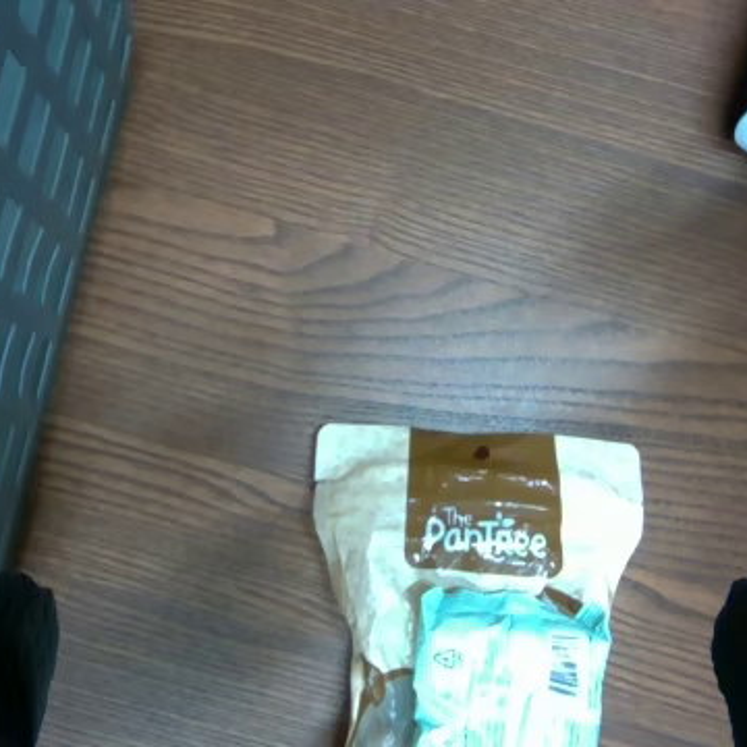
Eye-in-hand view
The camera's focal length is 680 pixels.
1. Cutting the print down the middle and keeping only the left piece, would you still have most of the barcode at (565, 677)?
No
2. Which side of the image is free of the barcode, left or right?
Left
3. Seen from the wrist camera, if a straight sideways move brings the gripper against the snack pouch, which side of the snack pouch, right or left, stays untouched?
Right
